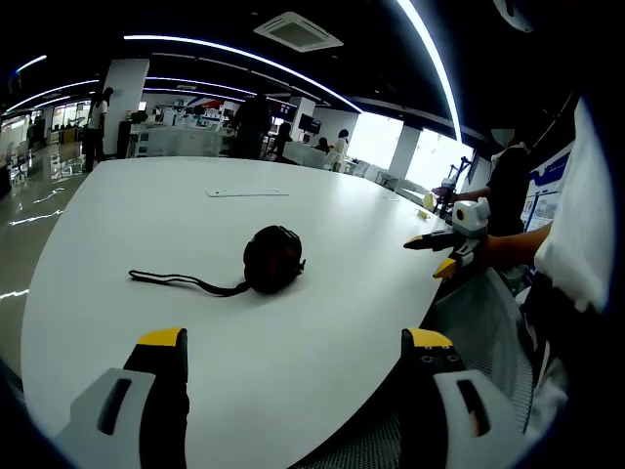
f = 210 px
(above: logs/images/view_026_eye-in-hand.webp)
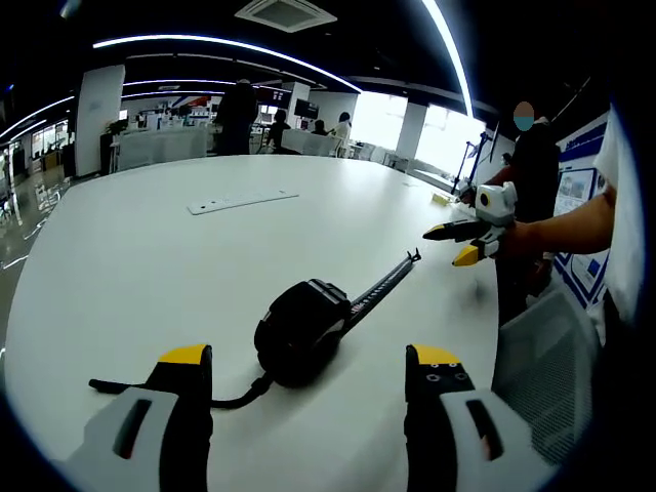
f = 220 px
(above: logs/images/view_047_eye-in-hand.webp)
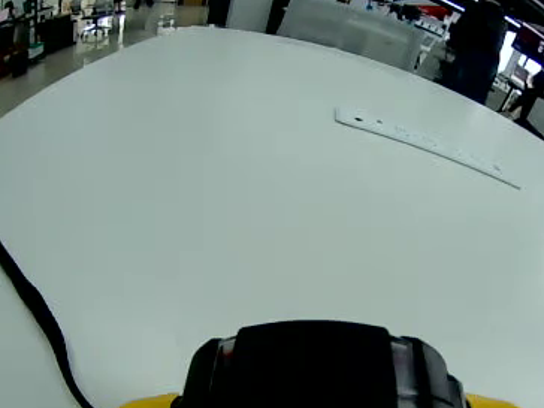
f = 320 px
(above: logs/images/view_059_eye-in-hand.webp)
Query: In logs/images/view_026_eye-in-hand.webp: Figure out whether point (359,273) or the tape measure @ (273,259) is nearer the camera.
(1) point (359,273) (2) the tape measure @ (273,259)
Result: (2)
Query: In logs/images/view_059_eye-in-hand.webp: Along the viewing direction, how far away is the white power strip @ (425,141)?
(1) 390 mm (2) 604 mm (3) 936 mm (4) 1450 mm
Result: (1)
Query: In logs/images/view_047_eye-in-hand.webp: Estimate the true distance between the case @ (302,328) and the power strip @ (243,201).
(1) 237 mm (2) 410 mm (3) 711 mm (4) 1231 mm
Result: (2)
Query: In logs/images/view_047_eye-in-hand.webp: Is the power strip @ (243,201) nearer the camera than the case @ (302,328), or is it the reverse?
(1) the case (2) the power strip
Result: (1)
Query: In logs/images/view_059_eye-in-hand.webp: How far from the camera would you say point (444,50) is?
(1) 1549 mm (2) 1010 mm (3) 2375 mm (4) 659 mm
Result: (3)
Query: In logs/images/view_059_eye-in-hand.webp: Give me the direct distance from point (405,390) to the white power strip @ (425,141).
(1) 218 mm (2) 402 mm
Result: (2)
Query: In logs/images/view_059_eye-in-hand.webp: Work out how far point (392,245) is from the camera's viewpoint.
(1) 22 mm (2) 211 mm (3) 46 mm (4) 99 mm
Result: (2)
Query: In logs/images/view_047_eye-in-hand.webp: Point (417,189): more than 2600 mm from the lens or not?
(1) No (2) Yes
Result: (1)
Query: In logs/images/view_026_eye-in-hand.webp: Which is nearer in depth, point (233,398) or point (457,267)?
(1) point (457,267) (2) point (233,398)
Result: (2)
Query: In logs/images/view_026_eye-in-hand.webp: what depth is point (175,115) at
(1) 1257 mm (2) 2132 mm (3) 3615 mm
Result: (3)
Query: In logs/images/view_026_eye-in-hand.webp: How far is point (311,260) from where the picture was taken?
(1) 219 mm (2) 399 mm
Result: (2)
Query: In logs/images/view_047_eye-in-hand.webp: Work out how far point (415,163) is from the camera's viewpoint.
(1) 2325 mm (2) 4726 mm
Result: (2)
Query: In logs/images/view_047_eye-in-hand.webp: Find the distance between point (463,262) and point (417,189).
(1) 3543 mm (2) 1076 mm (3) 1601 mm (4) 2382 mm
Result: (2)
